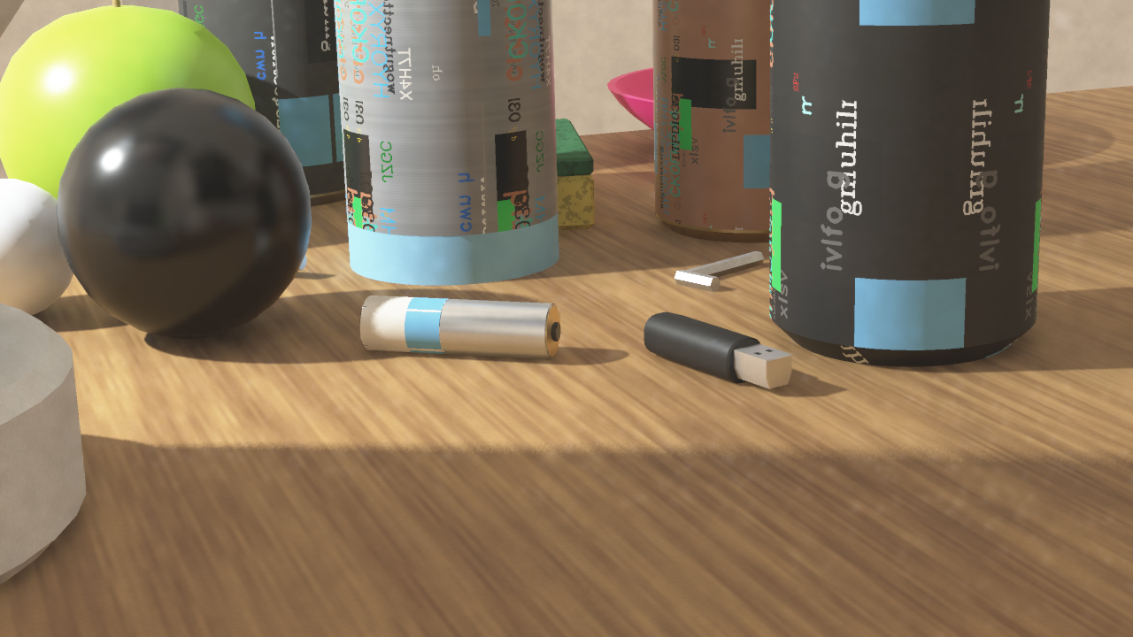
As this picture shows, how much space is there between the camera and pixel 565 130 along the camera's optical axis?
651 millimetres

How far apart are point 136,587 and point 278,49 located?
33.9cm

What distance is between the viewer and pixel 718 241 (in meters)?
0.58

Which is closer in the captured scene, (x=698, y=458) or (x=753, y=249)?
(x=698, y=458)

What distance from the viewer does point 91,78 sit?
0.56m

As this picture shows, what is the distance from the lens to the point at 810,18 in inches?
16.81

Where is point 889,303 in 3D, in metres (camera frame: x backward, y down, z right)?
(-0.433, -0.004, 0.078)

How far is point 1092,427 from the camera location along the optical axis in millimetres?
395

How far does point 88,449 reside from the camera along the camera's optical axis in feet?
1.31

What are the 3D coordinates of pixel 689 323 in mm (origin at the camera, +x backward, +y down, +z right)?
(-446, 1, 30)

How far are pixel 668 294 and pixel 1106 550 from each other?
207mm

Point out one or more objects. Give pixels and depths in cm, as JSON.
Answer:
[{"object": "plug", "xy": [716, 350], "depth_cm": 43.2}, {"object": "hex key", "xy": [716, 270], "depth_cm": 53.3}]

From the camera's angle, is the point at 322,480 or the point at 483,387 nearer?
the point at 322,480

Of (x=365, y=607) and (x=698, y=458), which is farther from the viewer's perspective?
(x=698, y=458)

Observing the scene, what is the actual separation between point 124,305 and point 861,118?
0.19 meters

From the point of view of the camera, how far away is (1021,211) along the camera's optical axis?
0.44 m

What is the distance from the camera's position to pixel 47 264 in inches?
19.46

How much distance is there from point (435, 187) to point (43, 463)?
0.697ft
